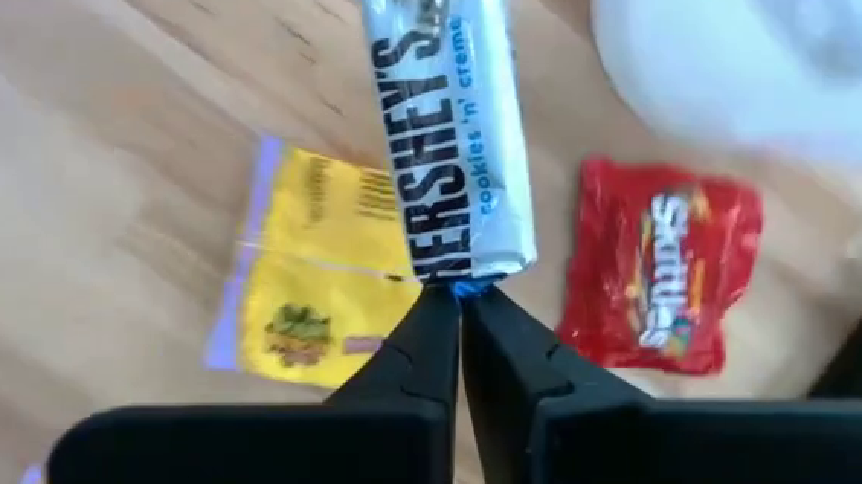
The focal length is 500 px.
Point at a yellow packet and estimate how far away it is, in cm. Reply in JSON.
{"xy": [321, 289], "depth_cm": 17.4}
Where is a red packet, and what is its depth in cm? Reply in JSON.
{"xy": [670, 222], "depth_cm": 18.4}
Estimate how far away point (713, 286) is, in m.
0.19
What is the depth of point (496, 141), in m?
0.09
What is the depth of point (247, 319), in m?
0.17
